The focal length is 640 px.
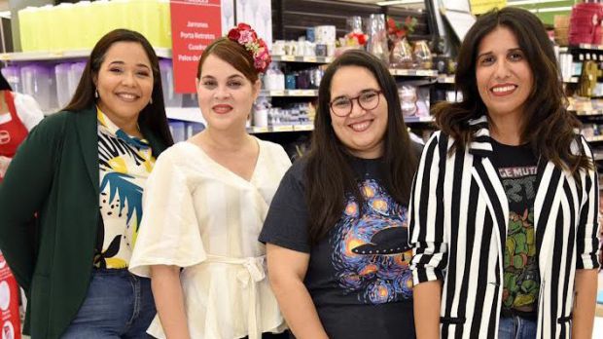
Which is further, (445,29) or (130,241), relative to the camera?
(445,29)

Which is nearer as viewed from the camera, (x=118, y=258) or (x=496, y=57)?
(x=496, y=57)

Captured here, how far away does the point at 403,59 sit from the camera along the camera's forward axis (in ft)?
19.1

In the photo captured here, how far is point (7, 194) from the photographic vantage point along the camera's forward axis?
2234mm

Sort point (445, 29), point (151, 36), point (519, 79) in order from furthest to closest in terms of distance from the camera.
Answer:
1. point (445, 29)
2. point (151, 36)
3. point (519, 79)

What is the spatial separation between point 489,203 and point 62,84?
3358 mm

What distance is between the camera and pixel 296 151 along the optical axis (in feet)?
16.7

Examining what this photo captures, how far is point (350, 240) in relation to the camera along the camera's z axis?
6.48ft

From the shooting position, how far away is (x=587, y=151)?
1.91m

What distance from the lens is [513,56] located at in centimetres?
183

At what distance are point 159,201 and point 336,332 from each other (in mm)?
703

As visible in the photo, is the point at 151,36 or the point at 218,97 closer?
the point at 218,97

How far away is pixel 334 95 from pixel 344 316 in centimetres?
70

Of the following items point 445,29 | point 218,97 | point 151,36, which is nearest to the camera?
point 218,97

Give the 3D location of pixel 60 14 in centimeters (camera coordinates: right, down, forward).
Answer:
(-162, -104, 430)

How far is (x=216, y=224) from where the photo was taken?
2113 mm

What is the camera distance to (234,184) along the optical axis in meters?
2.12

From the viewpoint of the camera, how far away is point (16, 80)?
4520mm

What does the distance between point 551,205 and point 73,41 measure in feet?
11.5

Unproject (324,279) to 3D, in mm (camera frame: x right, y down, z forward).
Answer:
(72, 344, 2014)

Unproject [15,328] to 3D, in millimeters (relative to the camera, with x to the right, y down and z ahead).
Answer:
(-1517, 842, 3393)

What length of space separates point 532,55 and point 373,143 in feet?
1.81

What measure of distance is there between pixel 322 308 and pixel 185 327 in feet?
1.51
